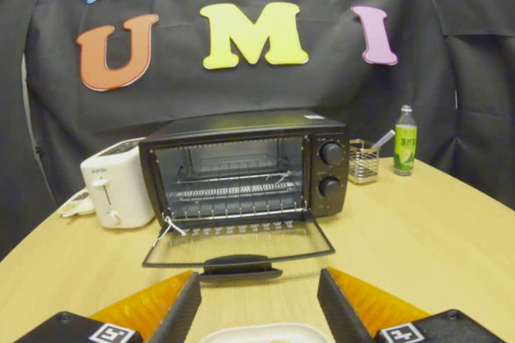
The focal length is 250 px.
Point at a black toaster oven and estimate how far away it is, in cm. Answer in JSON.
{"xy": [245, 171], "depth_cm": 54.2}
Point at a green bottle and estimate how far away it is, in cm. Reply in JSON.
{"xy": [405, 131], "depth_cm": 54.7}
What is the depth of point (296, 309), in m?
0.24
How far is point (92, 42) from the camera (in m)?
0.58
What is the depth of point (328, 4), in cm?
67.0
